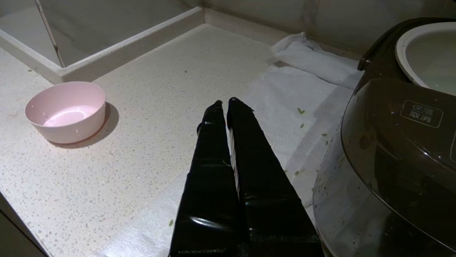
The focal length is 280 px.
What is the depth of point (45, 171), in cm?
39.4
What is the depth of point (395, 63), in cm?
28.7
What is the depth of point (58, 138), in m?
0.41
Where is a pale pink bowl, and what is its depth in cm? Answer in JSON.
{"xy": [66, 108], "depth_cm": 48.5}
